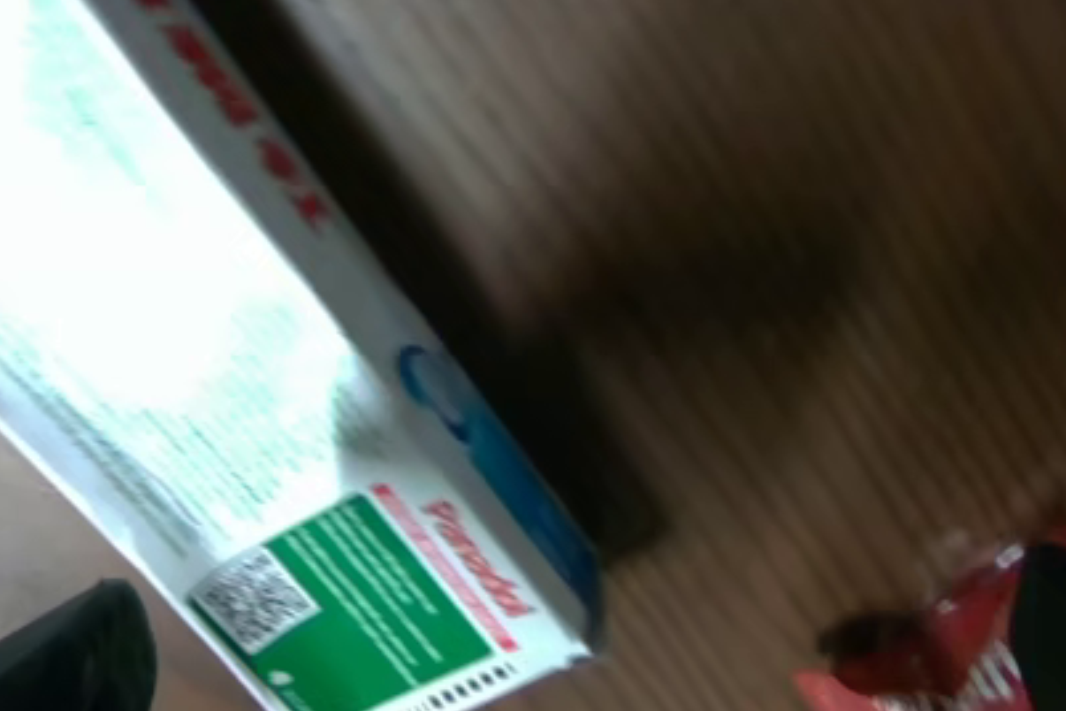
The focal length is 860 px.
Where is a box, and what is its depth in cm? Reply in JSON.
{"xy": [6, 133], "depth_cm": 10.5}
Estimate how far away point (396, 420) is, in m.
0.114
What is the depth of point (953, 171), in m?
0.113
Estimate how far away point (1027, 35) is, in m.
0.106
